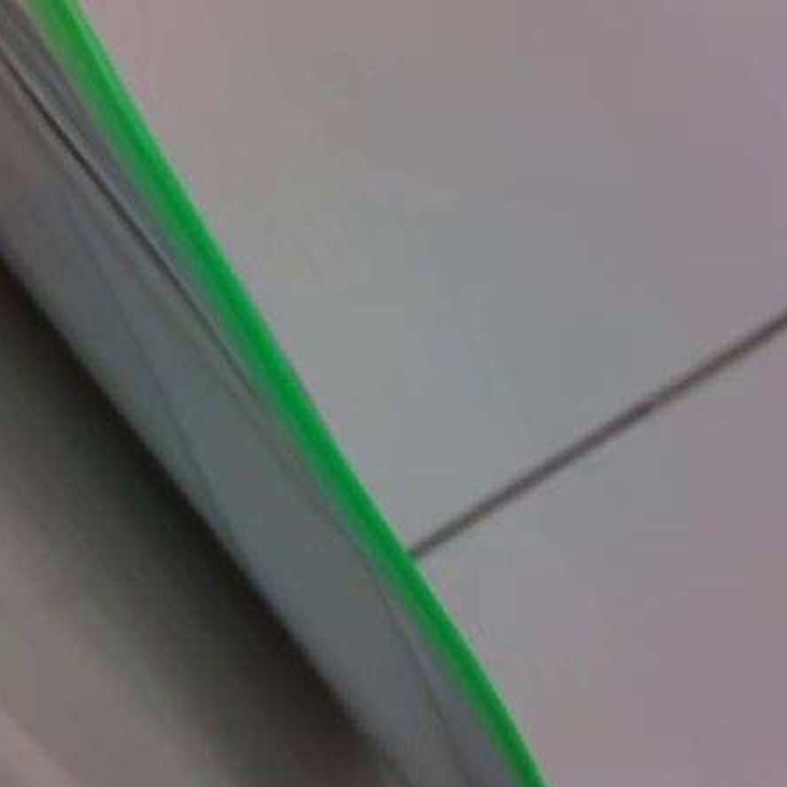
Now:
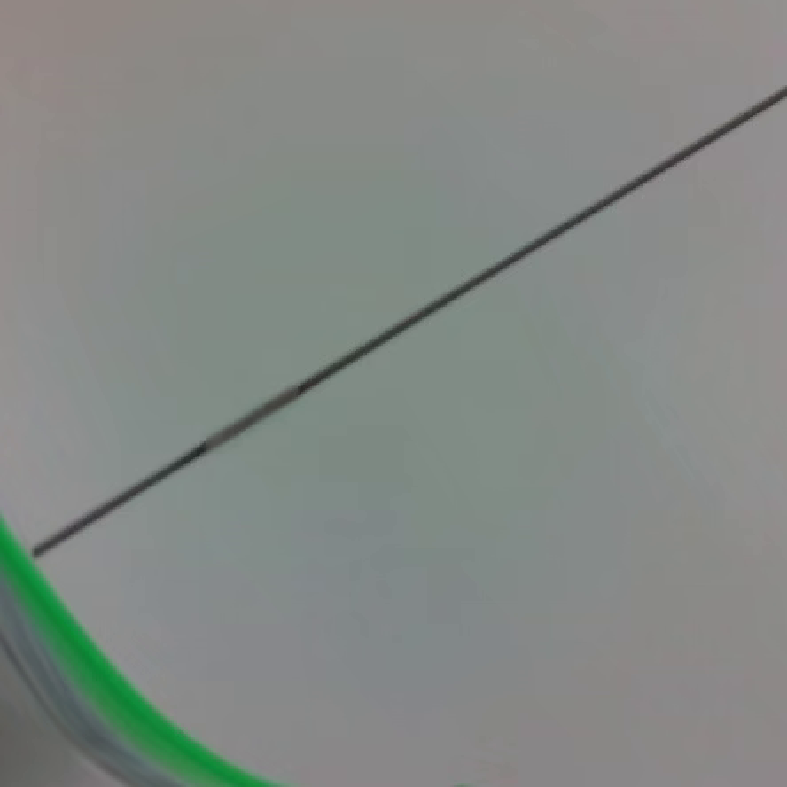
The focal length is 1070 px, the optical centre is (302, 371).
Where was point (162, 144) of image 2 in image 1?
[564, 94]
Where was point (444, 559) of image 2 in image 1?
out of view
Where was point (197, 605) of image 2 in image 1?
[649, 579]
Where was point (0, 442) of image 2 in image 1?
[427, 418]
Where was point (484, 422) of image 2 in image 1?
out of view
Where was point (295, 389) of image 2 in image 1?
[739, 343]
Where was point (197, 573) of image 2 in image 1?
[646, 546]
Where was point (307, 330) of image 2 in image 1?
[748, 277]
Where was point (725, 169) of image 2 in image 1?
out of view
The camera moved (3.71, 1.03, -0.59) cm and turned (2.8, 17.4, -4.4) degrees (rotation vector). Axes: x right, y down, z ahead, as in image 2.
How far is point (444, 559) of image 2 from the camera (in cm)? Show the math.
Same point in image 1: out of view, so can't triangulate
Depth: about 41.7 cm
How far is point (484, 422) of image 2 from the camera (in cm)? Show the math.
Same point in image 1: out of view, so can't triangulate
Depth: about 43.1 cm
